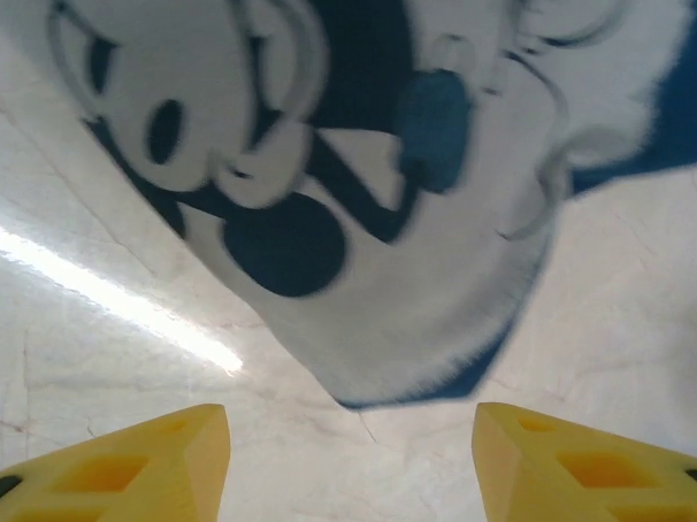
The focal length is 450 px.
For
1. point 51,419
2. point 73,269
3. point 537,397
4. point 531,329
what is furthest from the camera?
point 537,397

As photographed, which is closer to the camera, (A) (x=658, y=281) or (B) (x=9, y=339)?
(B) (x=9, y=339)

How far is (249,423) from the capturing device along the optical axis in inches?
6.75

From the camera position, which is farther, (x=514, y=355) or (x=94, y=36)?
(x=514, y=355)

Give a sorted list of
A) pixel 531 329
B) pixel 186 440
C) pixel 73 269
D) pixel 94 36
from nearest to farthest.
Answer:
pixel 186 440 < pixel 94 36 < pixel 73 269 < pixel 531 329

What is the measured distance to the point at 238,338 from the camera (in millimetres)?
151

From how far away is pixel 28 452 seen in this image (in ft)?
0.47

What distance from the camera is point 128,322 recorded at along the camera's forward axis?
135mm

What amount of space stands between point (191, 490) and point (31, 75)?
94 millimetres

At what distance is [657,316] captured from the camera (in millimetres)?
230

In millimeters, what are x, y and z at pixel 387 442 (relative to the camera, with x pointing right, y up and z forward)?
(17, -82, 205)

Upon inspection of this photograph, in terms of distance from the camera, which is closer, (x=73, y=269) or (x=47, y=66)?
(x=47, y=66)

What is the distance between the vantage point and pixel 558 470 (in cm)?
6.4

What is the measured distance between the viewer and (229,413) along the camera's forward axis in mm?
166

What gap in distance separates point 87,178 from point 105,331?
0.05m

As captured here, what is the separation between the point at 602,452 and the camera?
7.0cm

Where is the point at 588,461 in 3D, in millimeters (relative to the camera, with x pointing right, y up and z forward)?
(38, -32, 71)

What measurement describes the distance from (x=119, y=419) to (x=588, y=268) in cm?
19.2

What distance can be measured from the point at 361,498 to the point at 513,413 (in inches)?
6.53

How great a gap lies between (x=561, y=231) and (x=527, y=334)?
0.05 meters

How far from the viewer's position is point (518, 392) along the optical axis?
221 mm

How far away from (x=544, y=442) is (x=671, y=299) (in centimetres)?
20.3

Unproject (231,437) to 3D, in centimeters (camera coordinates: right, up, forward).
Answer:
(-4.5, -6.7, 17.2)
